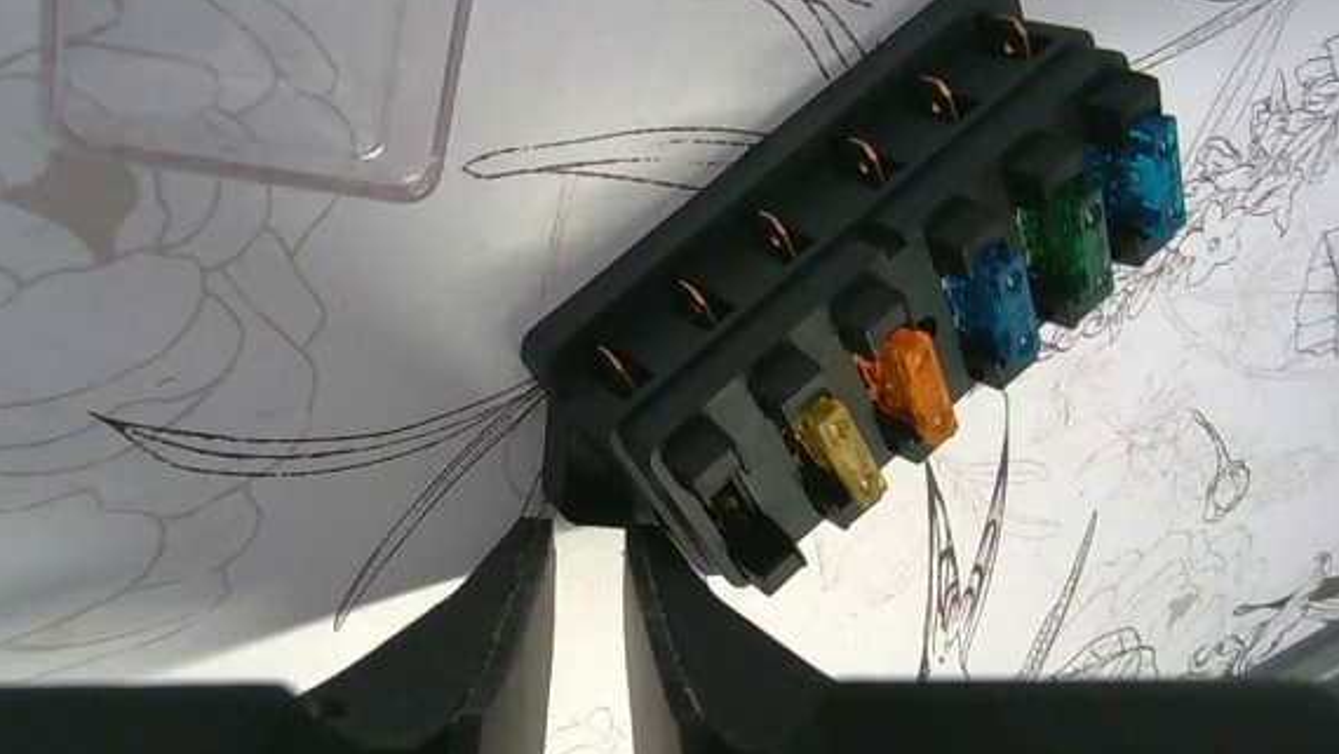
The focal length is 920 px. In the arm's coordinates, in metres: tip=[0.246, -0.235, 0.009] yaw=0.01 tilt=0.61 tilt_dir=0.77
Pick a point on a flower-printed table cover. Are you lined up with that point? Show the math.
Flower-printed table cover: pixel (179, 423)
Where the gripper would land if lowered vertically: (545, 525)
Error right in the image ~ -0.052 m
Error up in the image ~ 0.031 m
Image right, in the arm's axes = (cos(yaw), sin(yaw)) = (cos(0.01), sin(0.01)) = (1.000, 0.010)
Image up, in the arm's axes = (-sin(yaw), cos(yaw)) = (-0.010, 1.000)
Move = error right * image right + error up * image up = -0.052 * (1.000, 0.010) + 0.031 * (-0.010, 1.000) = (-0.052, 0.030) m
Goal = tip + move = (0.246, -0.235) + (-0.052, 0.030) = (0.194, -0.205) m
Distance to move = sqrt((-0.052)**2 + 0.030**2) = 0.060 m
Lined up (within 0.02 m)? 0.060 >= 0.02, so no
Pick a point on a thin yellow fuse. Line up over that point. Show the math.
Thin yellow fuse: pixel (825, 431)
Where the gripper would land if lowered vertically: (545, 525)
Error right in the image ~ 0.025 m
Error up in the image ~ 0.028 m
Image right, in the arm's axes = (cos(yaw), sin(yaw)) = (cos(0.01), sin(0.01)) = (1.000, 0.010)
Image up, in the arm's axes = (-sin(yaw), cos(yaw)) = (-0.010, 1.000)
Move = error right * image right + error up * image up = 0.025 * (1.000, 0.010) + 0.028 * (-0.010, 1.000) = (0.025, 0.028) m
Goal = tip + move = (0.246, -0.235) + (0.025, 0.028) = (0.271, -0.207) m
Distance to move = sqrt(0.025**2 + 0.028**2) = 0.038 m
Lined up already (within 0.02 m)? 0.038 >= 0.02, so no
